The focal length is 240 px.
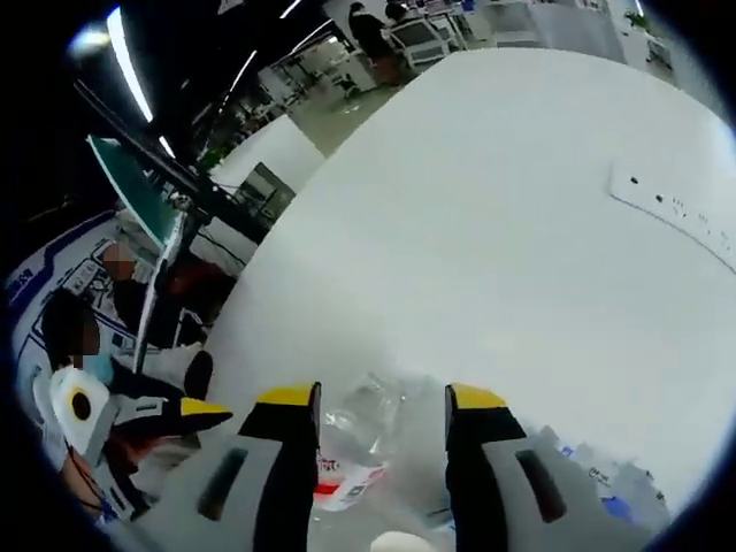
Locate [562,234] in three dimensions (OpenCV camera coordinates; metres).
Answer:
(0.146, -0.037, 0.151)

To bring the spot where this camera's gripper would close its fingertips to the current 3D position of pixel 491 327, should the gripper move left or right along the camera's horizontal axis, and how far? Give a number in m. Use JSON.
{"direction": "right", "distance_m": 0.067}

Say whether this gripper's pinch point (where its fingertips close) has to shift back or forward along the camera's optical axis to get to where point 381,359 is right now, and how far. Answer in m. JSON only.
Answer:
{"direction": "forward", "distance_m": 0.059}

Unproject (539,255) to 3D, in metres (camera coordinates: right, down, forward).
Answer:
(0.122, -0.019, 0.156)

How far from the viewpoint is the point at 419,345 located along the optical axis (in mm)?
177

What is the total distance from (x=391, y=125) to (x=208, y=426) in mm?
490

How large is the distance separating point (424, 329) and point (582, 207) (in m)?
0.17

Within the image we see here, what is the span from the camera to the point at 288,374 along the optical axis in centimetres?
23.0

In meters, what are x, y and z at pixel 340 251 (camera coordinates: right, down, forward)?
(-0.044, -0.033, 0.272)

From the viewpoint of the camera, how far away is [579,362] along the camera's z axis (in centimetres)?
11.0

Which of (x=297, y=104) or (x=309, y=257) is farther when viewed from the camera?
(x=297, y=104)

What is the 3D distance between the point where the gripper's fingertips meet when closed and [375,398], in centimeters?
2.0

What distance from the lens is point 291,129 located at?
1.40 m

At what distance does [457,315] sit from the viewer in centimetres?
17.2

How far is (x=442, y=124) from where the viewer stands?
0.973 feet

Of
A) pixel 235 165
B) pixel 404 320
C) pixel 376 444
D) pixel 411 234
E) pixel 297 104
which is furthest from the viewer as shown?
pixel 297 104

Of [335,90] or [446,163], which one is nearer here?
[446,163]

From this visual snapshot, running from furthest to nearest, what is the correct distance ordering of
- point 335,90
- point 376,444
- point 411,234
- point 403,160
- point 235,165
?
point 335,90
point 235,165
point 403,160
point 411,234
point 376,444

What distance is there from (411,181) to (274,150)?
1.58m

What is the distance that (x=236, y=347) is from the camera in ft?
1.00

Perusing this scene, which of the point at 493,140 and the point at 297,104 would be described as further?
the point at 297,104

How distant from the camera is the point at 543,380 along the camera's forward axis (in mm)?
119

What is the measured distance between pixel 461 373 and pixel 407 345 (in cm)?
4.8

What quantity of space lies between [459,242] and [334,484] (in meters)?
0.20

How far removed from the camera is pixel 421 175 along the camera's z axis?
0.26 meters

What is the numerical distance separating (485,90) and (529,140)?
0.19 metres

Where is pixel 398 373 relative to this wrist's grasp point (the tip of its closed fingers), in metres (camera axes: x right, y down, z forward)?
(0.003, 0.015, 0.047)
